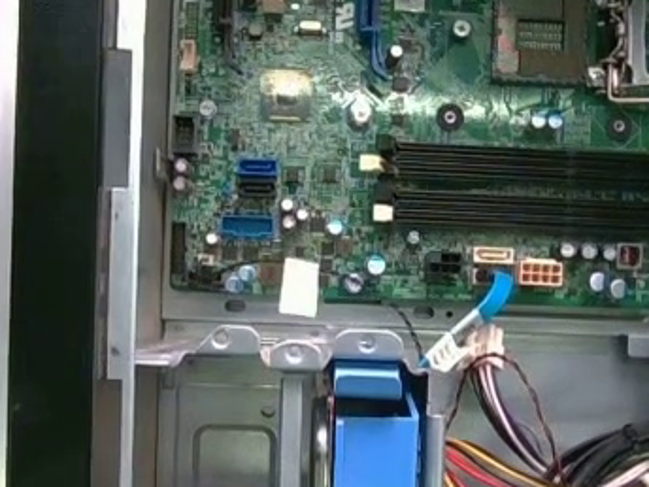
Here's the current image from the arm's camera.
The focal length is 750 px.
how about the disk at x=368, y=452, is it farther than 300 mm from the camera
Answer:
nope
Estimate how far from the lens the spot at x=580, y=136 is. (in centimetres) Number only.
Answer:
33.9
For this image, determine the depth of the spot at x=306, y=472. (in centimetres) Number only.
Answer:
19.2
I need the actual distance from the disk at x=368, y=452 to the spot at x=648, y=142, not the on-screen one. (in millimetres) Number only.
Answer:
226
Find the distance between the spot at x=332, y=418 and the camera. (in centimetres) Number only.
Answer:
18.9
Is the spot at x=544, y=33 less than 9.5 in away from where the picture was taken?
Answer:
nope
